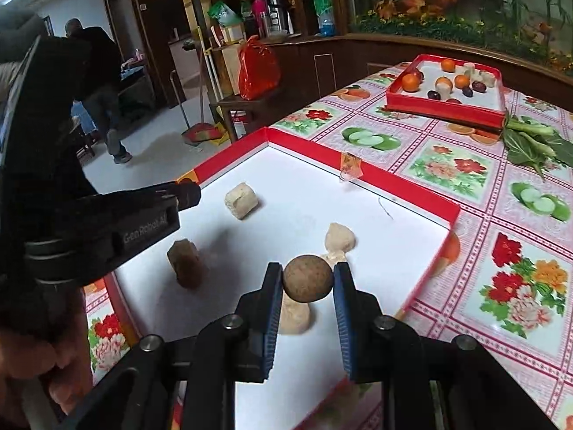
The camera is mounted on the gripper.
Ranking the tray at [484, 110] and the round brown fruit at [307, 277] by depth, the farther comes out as the tray.
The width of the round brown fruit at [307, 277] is 2 centimeters.
